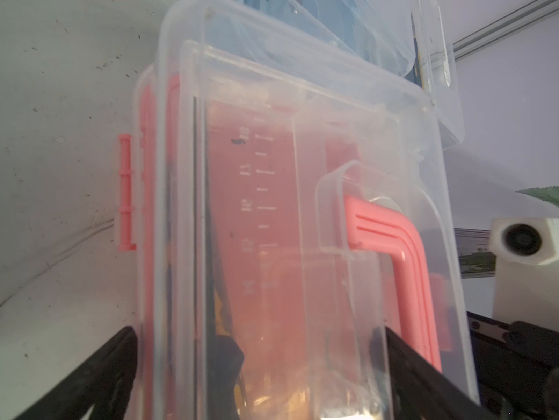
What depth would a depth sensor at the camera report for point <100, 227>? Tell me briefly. Estimated at 13.6 centimeters.
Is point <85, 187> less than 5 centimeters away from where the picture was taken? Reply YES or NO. NO
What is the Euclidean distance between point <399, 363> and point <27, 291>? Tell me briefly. Roughly 17.4 centimeters in a straight line.
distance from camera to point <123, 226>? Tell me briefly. Looks like 13.4 centimeters.
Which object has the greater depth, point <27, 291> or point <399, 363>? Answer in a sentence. Point <27, 291> sits farther back.
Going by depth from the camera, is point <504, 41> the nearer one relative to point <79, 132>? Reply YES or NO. NO
